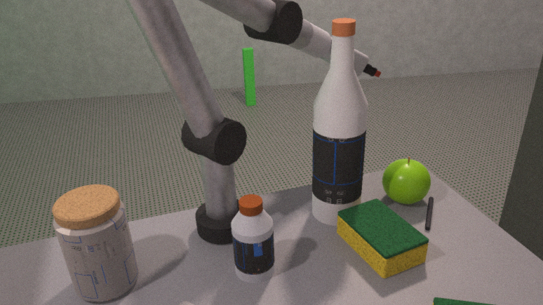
**Please compute the straight-line distance between the surface at [401, 160] and the bottle near [252, 240]. Give it in centimeters.**
30.5

**The sponge near [381, 238] vs the jar near [96, 242]: how much deeper into the scene is the first (centimeters)?**
8.3

**From where this photo was taken, how far away is the bottle near [252, 240] (centimeters)?**
56.0

**How far is the surface at [355, 162] located from the surface at [220, 134] (centimeters)?**
20.0

